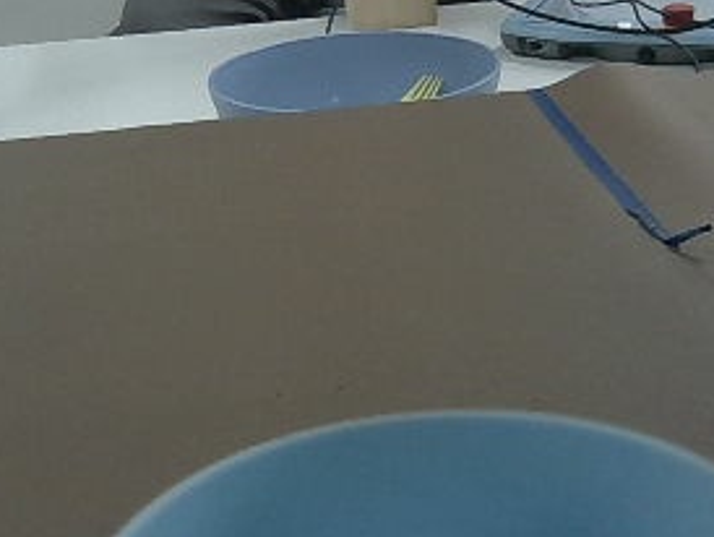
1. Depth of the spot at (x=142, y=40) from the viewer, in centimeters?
131.1 cm.
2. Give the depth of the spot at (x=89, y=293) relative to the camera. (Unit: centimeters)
50.2 cm.
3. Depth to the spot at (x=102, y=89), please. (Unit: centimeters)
115.1 cm.
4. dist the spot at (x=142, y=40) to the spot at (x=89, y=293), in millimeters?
859 mm.
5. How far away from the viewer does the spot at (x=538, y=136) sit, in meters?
0.637 m.
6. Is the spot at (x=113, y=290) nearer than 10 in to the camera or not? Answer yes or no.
No.
